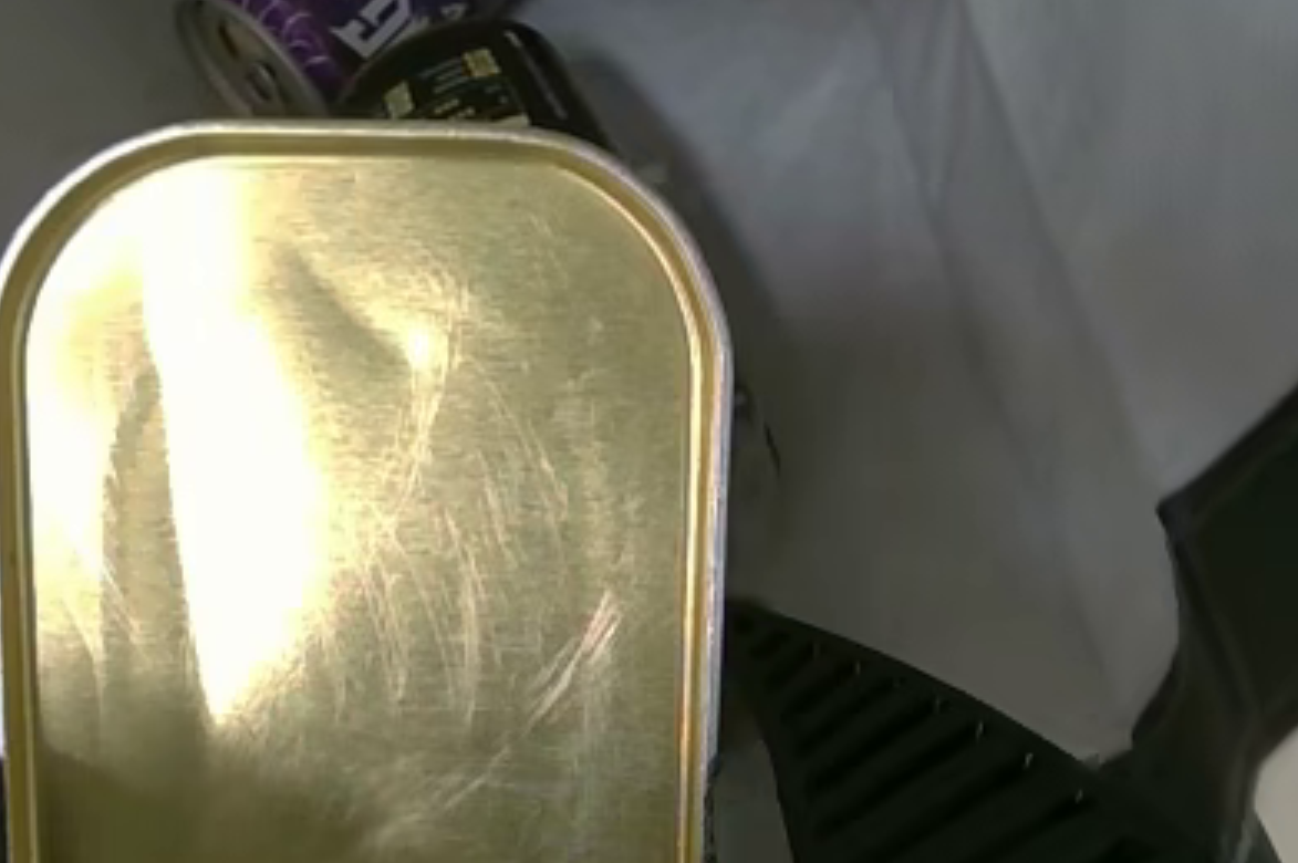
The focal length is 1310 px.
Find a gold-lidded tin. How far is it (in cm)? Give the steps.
Pixel: (353, 403)
Opposite edges: (1, 736), (712, 736)
Span in the image = 712 − 1 = 711 px
Actual span ≈ 5.2 cm
Distance = focal length × actual span / span in the image = 1310 × 5.2 / 711 = 9.6 cm
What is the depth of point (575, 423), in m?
0.094
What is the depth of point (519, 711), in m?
0.096
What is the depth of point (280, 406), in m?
0.094
